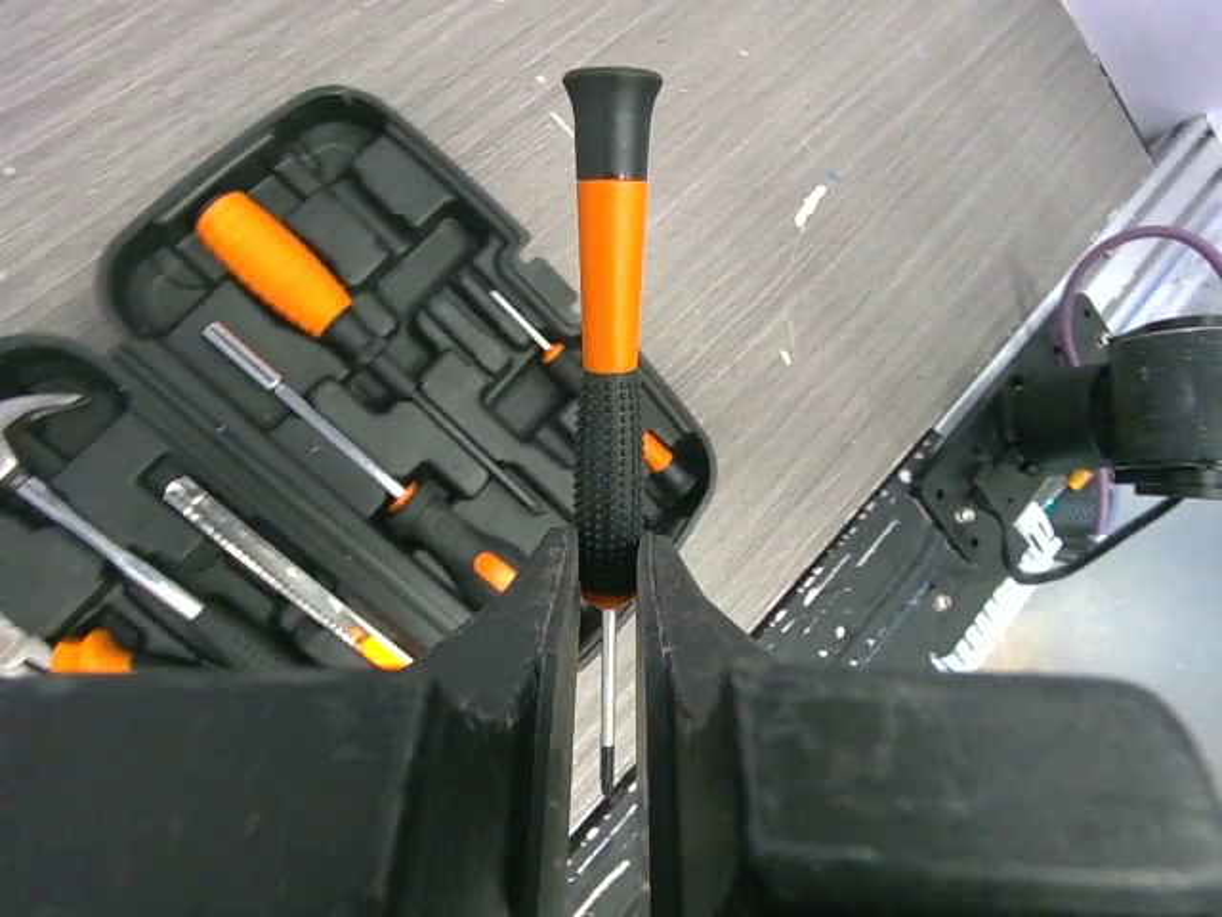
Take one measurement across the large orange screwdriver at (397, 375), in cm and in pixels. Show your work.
Actual span ≈ 17.3 cm
Edges: (208, 205), (528, 492)
Span in pixels = √((528 − 208)² + (492 − 205)²) = 430 px
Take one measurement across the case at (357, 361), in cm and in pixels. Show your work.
Actual span ≈ 20.2 cm
Edges: (150, 561), (510, 215)
Span in pixels = √((510 − 150)² + (561 − 215)²) = 499 px
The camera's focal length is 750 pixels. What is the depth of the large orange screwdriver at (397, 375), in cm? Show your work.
Distance from the camera = focal length × actual span / span in pixels = 750 × 17.3 / 430 = 30.2 cm
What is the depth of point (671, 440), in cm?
36.4
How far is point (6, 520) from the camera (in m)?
0.264
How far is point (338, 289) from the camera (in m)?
0.307
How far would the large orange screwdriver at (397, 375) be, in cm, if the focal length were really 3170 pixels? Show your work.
Distance from the camera = focal length × actual span / span in pixels = 3170 × 17.3 / 430 = 127.5 cm
